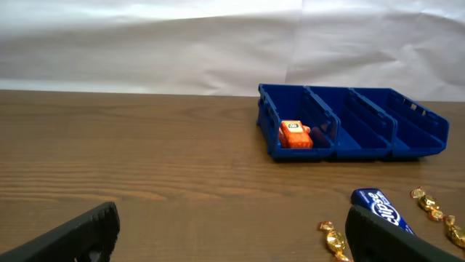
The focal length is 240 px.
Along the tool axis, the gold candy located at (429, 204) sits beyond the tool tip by 19.0cm.
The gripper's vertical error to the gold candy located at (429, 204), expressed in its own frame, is 15.9cm down.
